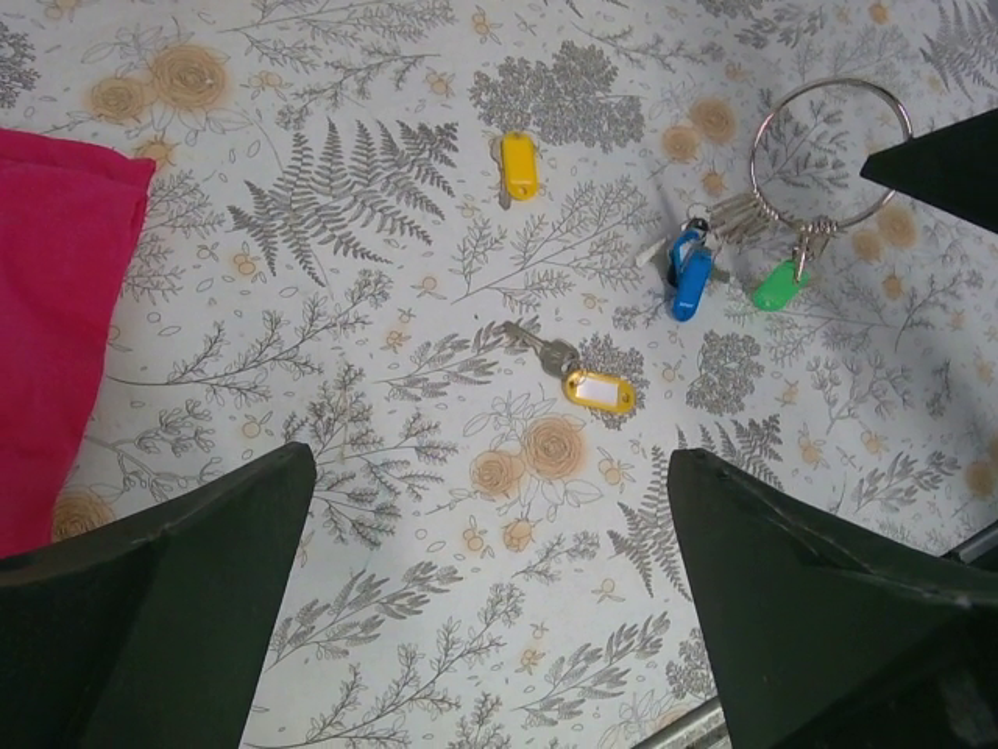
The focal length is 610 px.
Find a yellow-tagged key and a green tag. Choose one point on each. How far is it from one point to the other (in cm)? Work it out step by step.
Yellow-tagged key: at (587, 389), depth ≈ 38.6 cm
Green tag: at (777, 289), depth ≈ 42.2 cm
Offset across the image ≈ 15.5 cm
Depth offset = 42.2 - 38.6 = 3.6 cm
Total distance = √(offset across the image² + depth offset²) = √(15.5² + 3.6²) = 15.9 cm
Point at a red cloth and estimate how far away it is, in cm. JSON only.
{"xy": [70, 195], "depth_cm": 30.8}
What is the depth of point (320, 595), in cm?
32.5
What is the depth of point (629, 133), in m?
0.44
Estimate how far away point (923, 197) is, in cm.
31.8
